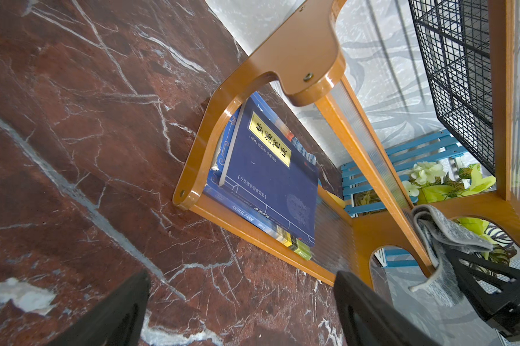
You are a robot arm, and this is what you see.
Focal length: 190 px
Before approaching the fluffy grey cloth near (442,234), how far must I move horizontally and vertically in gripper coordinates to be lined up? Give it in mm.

338 mm to the right and 147 mm down.

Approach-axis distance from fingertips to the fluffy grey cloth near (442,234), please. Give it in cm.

18.4 cm.

